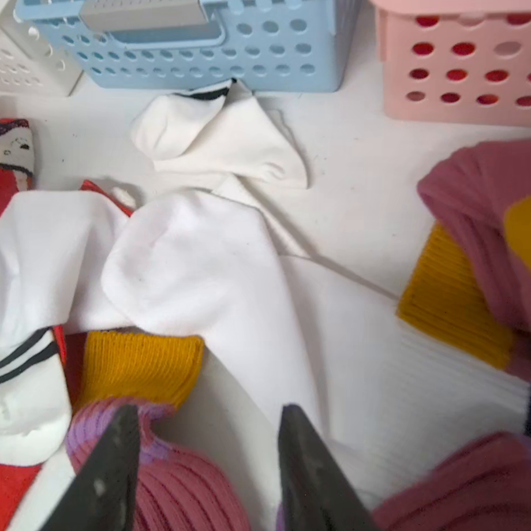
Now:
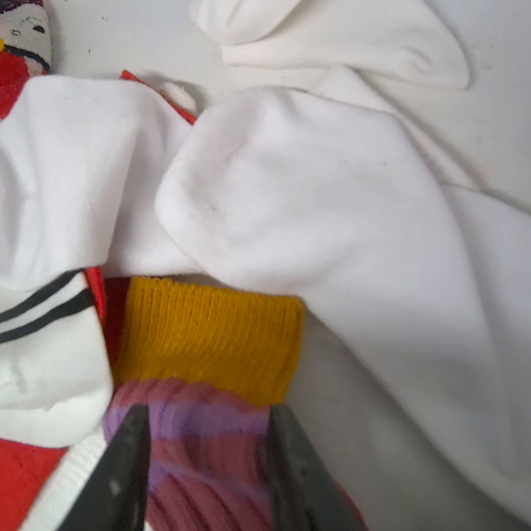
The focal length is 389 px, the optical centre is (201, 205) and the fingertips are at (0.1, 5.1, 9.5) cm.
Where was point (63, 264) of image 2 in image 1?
[36, 325]
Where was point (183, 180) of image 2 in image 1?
[118, 261]
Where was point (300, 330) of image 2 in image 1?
[198, 359]
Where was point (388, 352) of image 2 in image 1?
[250, 372]
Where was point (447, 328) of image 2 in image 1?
[282, 352]
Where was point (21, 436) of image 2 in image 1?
[5, 458]
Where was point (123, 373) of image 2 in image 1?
[80, 401]
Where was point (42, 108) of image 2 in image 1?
[24, 213]
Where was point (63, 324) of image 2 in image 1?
[36, 368]
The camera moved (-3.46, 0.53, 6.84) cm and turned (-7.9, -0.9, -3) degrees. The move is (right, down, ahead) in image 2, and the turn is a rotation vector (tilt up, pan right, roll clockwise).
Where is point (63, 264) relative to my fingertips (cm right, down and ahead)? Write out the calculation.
In image 1: (36, 325)
Lens distortion: small, but non-square pixels can throw off triangulation
Depth by eye ≈ 13.3 cm
Right of the camera = (x - centre x) * depth / focal length = (63 - 201) * 13.3 / 389 = -4.7 cm
Down from the camera = (y - centre y) * depth / focal length = (264 - 205) * 13.3 / 389 = 2.0 cm
From the fingertips = (right, down, depth) - fingertips = (-4.7, 2.0, 13.3) - (0.1, 5.1, 9.5) = (-4.8, -3.1, 3.8) cm
Is that point where the fingertips would close? no
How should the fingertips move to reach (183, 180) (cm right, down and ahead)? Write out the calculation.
In image 1: (118, 261)
Lens distortion: small
With the camera's turn undone = (118, 261) rotated by (7.9, 0.9, 3) degrees = (124, 203)
Disparity in x = 124 - 183 = -59 px
Pixels from centre = 124 - 201 = -77 px
Depth = (focal length * move right - pixels from centre * move ahead) / disparity = (389 * (-3.46) - (-77) * 6.84) / (-59) = (-1345.94 - (-526.68)) / (-59) = -819.26 / (-59) = 13.9 cm
Right of the camera = (x - centre x) * depth / focal length = (183 - 201) * 13.9 / 389 = -0.6 cm
Down from the camera = (y - centre y) * depth / focal length = (180 - 205) * 13.9 / 389 = -0.9 cm
From the fingertips = (right, down, depth) - fingertips = (-0.6, -0.9, 13.9) - (0.1, 5.1, 9.5) = (-0.7, -6.0, 4.4) cm
Is that point where the fingertips would close? no
